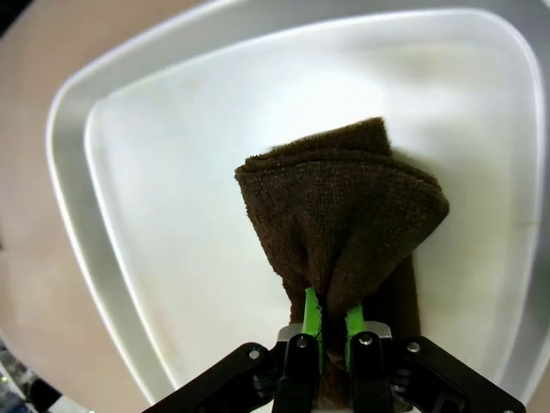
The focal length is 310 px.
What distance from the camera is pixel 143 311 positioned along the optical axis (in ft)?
0.746

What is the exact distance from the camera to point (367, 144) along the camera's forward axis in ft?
0.408

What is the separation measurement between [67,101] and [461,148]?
21.5cm

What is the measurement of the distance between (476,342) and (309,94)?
15.9 centimetres

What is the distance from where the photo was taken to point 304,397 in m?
0.075

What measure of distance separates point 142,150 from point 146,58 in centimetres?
5.6

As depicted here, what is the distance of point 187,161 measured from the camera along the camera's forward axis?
164 mm

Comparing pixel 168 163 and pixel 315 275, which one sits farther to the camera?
pixel 168 163

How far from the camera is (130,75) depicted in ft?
0.488

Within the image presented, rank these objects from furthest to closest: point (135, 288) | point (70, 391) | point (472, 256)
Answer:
point (70, 391)
point (135, 288)
point (472, 256)

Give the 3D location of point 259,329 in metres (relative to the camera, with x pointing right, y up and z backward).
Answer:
(-0.007, -0.071, -0.189)

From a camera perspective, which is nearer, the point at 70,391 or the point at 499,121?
the point at 499,121

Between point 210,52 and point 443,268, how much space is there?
0.504ft

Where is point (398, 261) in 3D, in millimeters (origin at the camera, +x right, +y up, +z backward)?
(52, -18, -120)

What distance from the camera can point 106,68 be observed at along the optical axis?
5.44 inches

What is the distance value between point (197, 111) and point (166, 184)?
0.157 feet

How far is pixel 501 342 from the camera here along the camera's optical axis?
0.134 metres

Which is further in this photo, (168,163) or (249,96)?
(168,163)

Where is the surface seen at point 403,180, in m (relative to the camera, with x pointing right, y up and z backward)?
(0.052, 0.014, -0.115)

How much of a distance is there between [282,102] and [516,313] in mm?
164

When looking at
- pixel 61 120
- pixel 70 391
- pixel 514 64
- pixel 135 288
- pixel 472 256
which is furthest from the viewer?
pixel 70 391

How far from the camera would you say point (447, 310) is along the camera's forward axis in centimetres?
14.1

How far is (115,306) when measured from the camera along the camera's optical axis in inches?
8.44
